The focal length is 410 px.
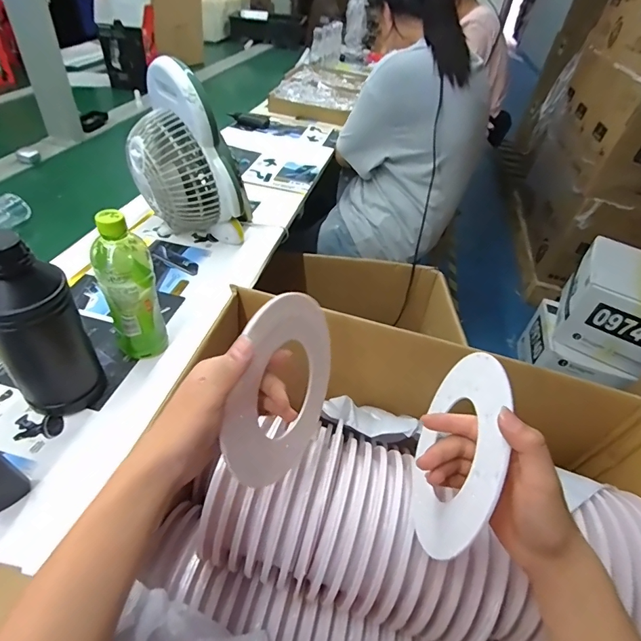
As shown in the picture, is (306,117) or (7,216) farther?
(306,117)

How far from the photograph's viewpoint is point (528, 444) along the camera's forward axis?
299 mm

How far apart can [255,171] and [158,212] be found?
0.387 meters

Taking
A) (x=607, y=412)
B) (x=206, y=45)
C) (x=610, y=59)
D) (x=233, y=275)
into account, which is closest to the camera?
(x=607, y=412)

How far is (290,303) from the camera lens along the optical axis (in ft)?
1.308

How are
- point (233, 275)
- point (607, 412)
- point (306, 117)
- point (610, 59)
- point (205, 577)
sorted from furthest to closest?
1. point (610, 59)
2. point (306, 117)
3. point (233, 275)
4. point (607, 412)
5. point (205, 577)

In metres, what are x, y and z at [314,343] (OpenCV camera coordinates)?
(-0.006, 0.025, 0.451)

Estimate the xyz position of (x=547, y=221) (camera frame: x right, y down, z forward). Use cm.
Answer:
(113.6, -49.6, 203.8)

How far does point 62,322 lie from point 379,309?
827mm

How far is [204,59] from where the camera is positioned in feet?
6.387

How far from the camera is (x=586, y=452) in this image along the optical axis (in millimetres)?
632

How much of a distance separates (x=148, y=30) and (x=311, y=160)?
0.805 meters

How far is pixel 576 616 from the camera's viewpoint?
0.271 metres

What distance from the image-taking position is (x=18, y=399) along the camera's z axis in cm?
50.5

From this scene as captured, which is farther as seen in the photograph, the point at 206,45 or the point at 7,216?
the point at 206,45

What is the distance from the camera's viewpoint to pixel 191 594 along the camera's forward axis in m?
0.502

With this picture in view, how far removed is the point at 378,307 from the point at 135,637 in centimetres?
87.5

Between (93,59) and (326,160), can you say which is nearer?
(326,160)

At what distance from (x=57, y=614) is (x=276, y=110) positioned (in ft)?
4.882

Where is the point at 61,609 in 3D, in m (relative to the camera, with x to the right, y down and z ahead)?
(-0.169, 0.189, 0.267)

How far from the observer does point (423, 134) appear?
1.013 m

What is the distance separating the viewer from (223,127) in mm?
1268

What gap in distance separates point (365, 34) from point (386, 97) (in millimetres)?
1670
